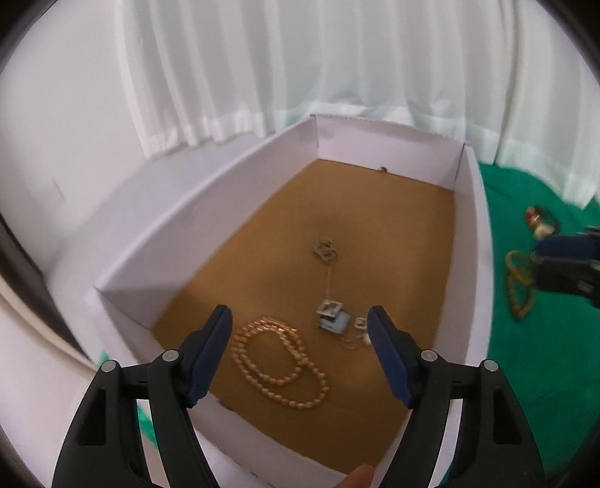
how far away is the surface at (273, 407) from the camera in this shot
Roughly is fine. 6 inches
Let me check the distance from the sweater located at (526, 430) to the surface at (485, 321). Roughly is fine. I can't see the sweater here.
Give the pixel coordinates of a square charm. (332, 314)
Tell me if the surface at (311, 259) is farther away than the surface at (200, 155). no
Any white box in view? yes
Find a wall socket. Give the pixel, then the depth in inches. I can't spot any wall socket.
